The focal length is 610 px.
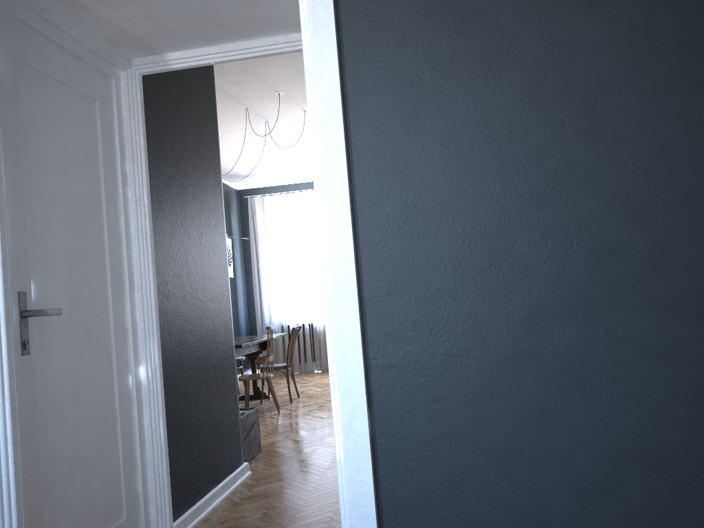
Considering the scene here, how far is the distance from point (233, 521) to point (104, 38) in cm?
232

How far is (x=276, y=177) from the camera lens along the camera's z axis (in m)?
9.26

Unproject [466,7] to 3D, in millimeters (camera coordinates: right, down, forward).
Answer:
(305, -709, 1627)

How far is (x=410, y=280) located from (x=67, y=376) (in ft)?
4.57

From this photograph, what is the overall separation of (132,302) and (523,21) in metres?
1.96

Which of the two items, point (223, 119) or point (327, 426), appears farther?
point (223, 119)

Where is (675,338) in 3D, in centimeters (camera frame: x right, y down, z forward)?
(81, 16, 152)

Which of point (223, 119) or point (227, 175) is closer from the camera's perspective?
point (223, 119)

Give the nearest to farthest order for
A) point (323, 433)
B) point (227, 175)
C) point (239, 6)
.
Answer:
point (239, 6), point (323, 433), point (227, 175)

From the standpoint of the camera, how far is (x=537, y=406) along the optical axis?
1.57 metres

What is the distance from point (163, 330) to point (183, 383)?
13.5 inches

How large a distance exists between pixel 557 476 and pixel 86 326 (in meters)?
1.80

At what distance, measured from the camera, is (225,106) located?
5.84 m

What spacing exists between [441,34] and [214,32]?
131 centimetres

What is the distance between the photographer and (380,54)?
1.66 meters

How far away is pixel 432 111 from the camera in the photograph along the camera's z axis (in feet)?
5.36

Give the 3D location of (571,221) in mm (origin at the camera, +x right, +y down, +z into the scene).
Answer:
(566, -134, 1570)

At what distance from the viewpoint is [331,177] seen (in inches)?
64.6

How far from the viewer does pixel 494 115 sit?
1.61m

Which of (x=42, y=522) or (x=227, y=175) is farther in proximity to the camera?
(x=227, y=175)

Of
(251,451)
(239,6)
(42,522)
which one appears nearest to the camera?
(42,522)

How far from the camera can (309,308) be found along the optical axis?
30.7ft

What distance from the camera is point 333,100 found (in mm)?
1647
